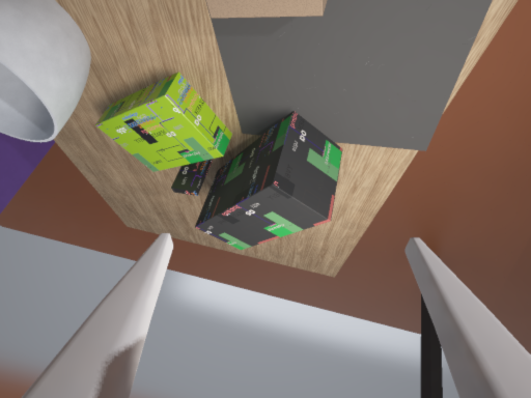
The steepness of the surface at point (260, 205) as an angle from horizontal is 0 deg.
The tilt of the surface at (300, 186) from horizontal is 90 deg.
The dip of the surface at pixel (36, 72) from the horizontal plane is 88 deg.
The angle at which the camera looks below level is 30 deg.
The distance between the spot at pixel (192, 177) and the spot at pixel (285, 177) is 9 inches.
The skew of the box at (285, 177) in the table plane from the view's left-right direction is 54 deg.
